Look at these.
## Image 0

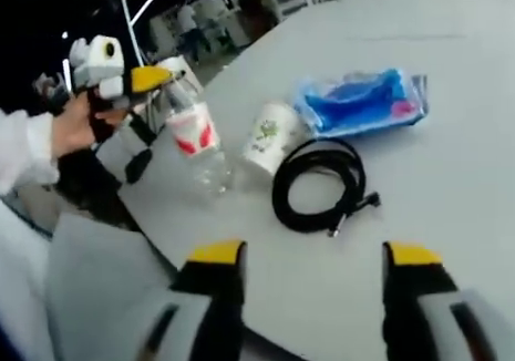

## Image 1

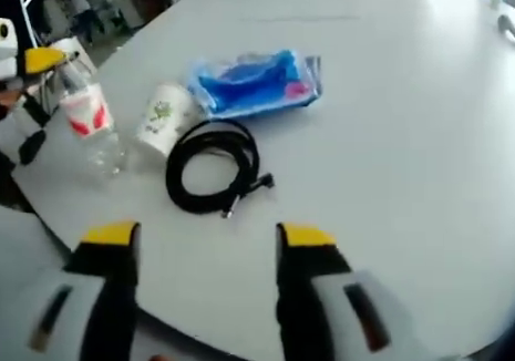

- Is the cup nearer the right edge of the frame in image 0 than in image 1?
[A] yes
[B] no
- [A] yes
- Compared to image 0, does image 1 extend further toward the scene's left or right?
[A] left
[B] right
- [B] right
